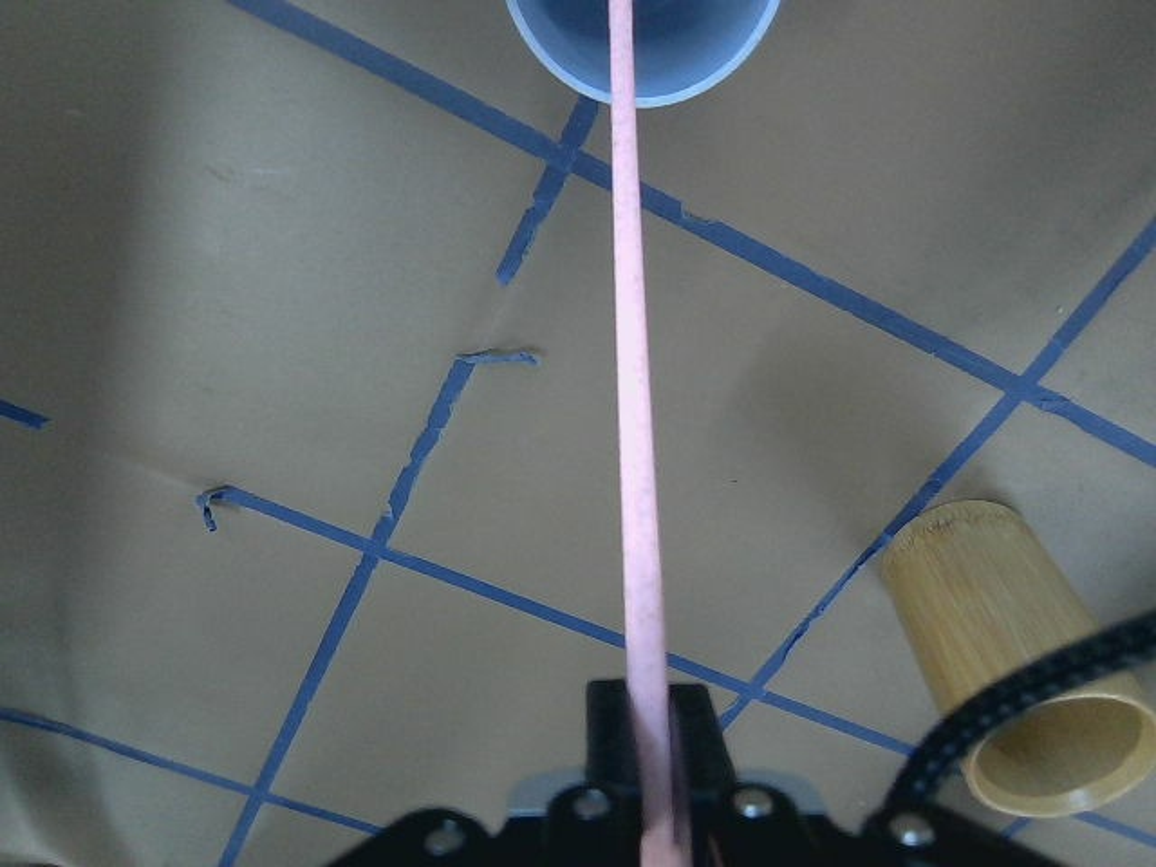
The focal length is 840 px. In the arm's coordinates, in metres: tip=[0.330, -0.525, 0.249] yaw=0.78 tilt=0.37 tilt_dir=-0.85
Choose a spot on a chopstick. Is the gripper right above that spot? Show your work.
Chopstick: pixel (633, 398)
Going straight down, the gripper lands at: (615, 301)
Gap right in the image ≈ 0.000 m
Gap up in the image ≈ 0.047 m, ignoring height (the point only appears below the landing spot because of the viewpoint)
Image right, in the arm's axes = (cos(yaw), sin(yaw)) = (cos(0.78), sin(0.78)) = (0.711, 0.703)
Image up, in the arm's axes = (-sin(yaw), cos(yaw)) = (-0.703, 0.711)
Move = gap right * image right + gap up * image up = 0.000 * (0.711, 0.703) + 0.047 * (-0.703, 0.711) = (-0.033, 0.033) m
Target = tip + move = (0.330, -0.525) + (-0.033, 0.033) = (0.297, -0.492) m
Distance to move = sqrt((-0.033)^2 + 0.033^2) = 0.047 m
Lined up (within 0.02 m)? 0.047 >= 0.02, so no
